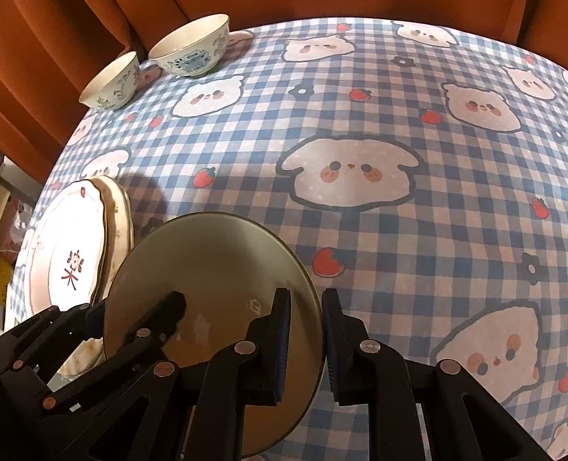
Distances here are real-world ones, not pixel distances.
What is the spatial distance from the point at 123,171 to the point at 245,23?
33.9 centimetres

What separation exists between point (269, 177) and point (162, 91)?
0.910ft

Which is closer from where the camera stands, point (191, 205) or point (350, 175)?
point (350, 175)

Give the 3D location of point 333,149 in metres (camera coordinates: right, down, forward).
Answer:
(0.042, -0.071, 0.218)

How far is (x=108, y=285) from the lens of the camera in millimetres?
164

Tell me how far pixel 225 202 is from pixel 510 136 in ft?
0.98

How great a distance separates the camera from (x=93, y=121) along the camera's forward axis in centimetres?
38.0

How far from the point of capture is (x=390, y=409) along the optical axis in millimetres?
49

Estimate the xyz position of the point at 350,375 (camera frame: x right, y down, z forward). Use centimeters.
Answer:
(1.9, 4.4, 6.8)

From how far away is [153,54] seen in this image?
10.93 inches

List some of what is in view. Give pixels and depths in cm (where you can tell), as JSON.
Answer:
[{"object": "soft tablecloth", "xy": [431, 237], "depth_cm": 16.9}, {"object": "scalloped plate", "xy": [63, 254]}]

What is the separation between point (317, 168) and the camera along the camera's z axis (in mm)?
213

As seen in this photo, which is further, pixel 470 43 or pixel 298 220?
pixel 470 43

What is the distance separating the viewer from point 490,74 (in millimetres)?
224

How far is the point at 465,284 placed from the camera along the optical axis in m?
0.15

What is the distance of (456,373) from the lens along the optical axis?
57 mm

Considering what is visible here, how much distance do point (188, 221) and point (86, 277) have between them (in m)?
0.16

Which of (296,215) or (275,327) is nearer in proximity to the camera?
(275,327)
